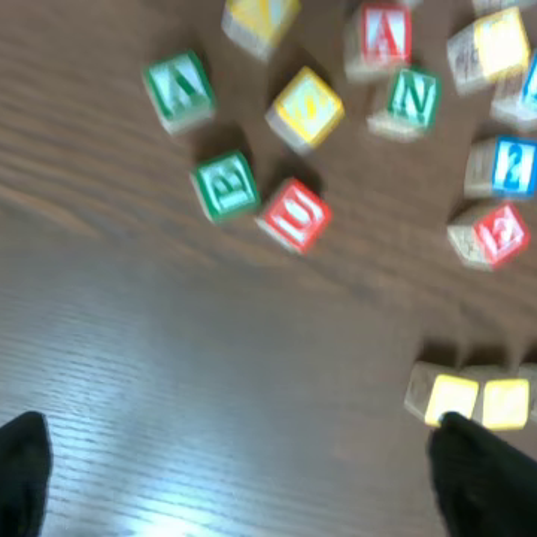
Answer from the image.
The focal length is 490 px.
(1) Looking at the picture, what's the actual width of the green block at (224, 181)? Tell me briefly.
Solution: Around 3.3 cm, I'd say.
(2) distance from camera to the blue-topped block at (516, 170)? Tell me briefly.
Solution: 29.3 cm, roughly.
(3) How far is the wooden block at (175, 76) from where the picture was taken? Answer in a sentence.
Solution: I'd estimate 26.4 cm.
